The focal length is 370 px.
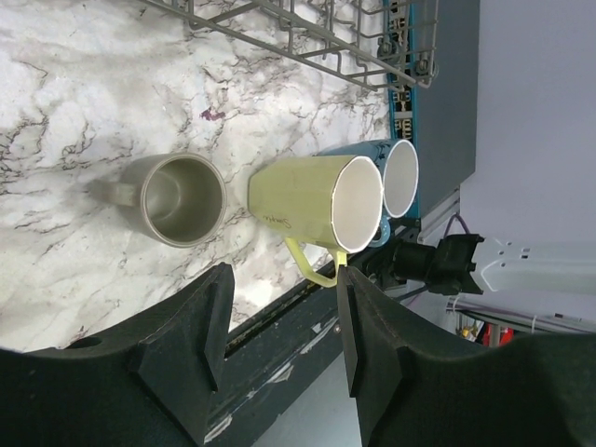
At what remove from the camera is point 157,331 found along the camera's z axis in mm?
81

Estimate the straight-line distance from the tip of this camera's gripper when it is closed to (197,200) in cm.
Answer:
16.3

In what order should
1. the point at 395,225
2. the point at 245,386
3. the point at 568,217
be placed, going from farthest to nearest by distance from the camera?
the point at 568,217, the point at 395,225, the point at 245,386

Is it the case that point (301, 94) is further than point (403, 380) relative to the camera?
Yes

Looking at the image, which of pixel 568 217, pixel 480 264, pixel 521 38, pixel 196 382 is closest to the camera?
pixel 196 382

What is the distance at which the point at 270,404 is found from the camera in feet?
1.421

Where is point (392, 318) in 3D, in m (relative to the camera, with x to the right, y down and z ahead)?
(0.022, 0.022, 0.089)

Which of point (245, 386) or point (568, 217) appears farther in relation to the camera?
point (568, 217)

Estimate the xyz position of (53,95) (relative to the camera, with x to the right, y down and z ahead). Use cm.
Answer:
(-15.8, -8.4, 22.9)

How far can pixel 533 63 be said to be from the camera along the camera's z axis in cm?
66.4

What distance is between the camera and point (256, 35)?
345 mm

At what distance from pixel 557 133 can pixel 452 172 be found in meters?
0.211

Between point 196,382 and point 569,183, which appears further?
point 569,183

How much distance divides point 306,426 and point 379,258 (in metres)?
0.264

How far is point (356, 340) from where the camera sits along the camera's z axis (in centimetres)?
11.5

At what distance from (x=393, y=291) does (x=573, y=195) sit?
1.332 feet

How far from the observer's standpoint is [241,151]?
13.83 inches

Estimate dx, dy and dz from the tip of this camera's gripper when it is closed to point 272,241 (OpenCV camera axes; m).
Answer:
(-0.025, -0.004, 0.252)

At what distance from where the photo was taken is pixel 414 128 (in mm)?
541

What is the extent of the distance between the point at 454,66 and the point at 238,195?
0.486 m

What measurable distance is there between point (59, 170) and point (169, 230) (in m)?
0.081

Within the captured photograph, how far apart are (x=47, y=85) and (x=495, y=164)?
786 mm

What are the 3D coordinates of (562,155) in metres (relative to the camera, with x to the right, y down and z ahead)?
(0.496, -0.136, 0.684)

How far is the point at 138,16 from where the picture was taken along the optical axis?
0.261 metres

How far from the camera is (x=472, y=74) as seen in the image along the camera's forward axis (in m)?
0.697

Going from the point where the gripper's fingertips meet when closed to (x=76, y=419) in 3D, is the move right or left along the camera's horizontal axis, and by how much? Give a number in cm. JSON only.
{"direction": "left", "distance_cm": 2.7}

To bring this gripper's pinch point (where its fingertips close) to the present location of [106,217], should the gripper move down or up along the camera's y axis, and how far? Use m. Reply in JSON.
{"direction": "up", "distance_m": 0.026}
